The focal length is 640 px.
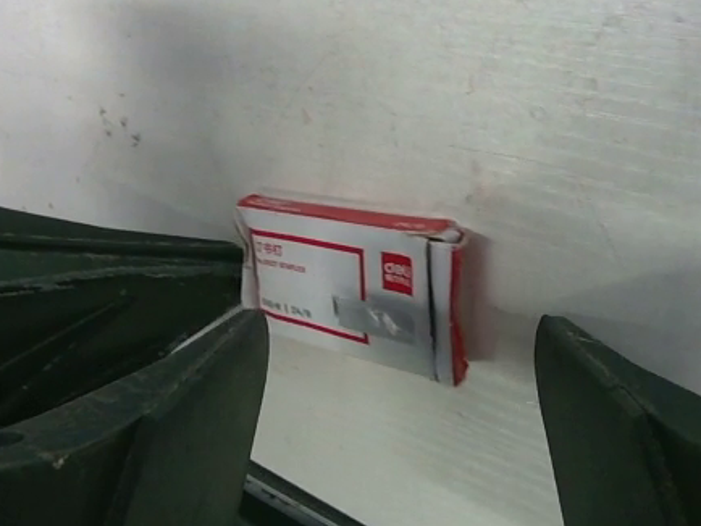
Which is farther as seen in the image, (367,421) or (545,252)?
(367,421)

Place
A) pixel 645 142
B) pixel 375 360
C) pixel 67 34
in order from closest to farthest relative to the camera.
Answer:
pixel 645 142, pixel 375 360, pixel 67 34

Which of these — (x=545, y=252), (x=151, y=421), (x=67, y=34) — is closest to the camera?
(x=151, y=421)

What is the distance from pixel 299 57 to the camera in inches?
6.60

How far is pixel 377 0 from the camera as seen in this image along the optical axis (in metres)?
0.147

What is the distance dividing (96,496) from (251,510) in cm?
20.1

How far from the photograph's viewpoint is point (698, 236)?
11.9 centimetres

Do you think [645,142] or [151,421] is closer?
[151,421]

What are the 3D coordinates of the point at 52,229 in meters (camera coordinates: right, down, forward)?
(-0.079, -0.009, 0.178)

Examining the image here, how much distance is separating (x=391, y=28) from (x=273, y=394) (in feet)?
0.427

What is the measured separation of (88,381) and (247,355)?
0.078m

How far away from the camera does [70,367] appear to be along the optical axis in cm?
18.2

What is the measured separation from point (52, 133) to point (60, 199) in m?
0.028

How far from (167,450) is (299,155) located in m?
0.105

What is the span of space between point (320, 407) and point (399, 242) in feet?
0.261

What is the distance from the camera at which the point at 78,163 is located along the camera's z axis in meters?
0.252

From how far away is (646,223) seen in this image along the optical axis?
12.4cm

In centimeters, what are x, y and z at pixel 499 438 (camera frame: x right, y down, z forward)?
(4.0, 4.6, 16.6)

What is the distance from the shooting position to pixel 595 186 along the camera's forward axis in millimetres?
129

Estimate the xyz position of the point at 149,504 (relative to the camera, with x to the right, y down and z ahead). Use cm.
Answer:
(-2.6, 3.1, 8.5)

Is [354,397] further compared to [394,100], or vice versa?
[354,397]

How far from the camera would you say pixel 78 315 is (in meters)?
0.175

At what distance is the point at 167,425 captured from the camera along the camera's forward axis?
9.1cm
